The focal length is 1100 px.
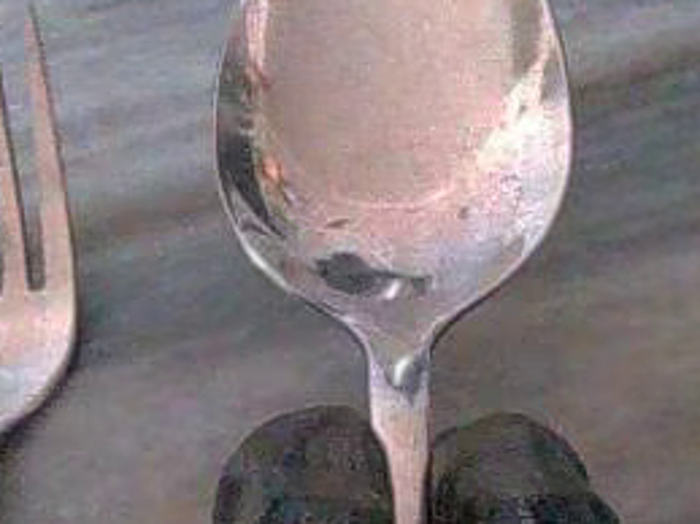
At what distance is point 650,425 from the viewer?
0.123 meters

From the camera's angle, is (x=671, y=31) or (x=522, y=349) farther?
(x=671, y=31)

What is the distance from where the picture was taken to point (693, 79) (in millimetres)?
171

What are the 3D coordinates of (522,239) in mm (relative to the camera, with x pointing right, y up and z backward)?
(19, 2, -124)

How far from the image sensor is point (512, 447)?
0.090 m

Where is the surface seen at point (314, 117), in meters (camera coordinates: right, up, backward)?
(-0.004, 0.016, -0.129)

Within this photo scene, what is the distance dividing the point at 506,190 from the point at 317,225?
0.022 metres

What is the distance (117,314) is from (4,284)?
0.018m

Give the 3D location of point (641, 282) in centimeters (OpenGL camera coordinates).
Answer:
(3.6, -0.3, -14.0)

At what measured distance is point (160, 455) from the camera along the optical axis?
5.02 inches

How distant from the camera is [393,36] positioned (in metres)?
0.132

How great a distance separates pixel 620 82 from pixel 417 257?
0.066 m

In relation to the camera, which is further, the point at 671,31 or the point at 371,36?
the point at 671,31

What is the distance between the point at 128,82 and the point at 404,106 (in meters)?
0.077

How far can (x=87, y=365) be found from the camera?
140mm

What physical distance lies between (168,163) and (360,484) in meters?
0.102

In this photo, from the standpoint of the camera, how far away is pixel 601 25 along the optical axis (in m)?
0.186

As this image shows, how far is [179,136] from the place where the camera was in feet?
0.578

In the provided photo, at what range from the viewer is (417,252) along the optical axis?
0.123 meters

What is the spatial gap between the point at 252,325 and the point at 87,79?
0.074 metres
